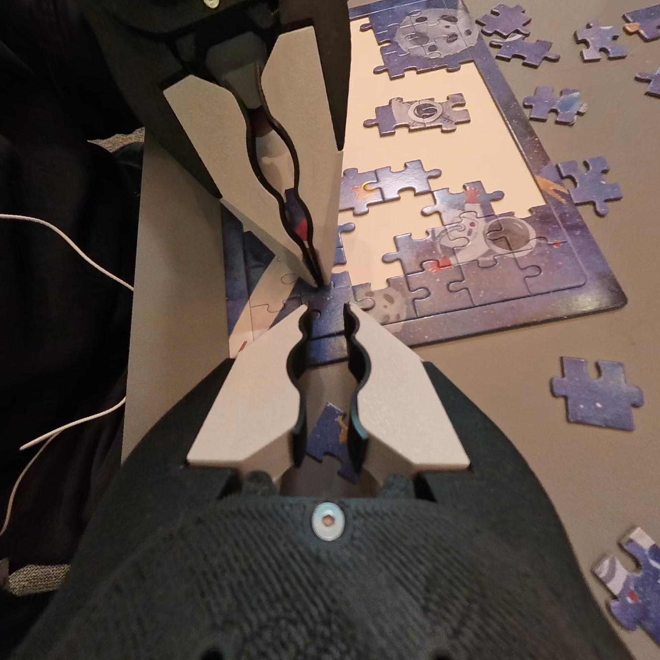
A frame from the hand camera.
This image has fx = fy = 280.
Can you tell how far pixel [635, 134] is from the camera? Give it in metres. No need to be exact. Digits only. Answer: 0.18
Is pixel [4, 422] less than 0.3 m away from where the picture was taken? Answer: Yes.
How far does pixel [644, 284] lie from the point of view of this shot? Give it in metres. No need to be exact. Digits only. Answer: 0.15
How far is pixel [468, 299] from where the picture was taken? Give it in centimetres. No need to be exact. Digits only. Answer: 15
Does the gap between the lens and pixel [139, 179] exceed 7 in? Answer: Yes.
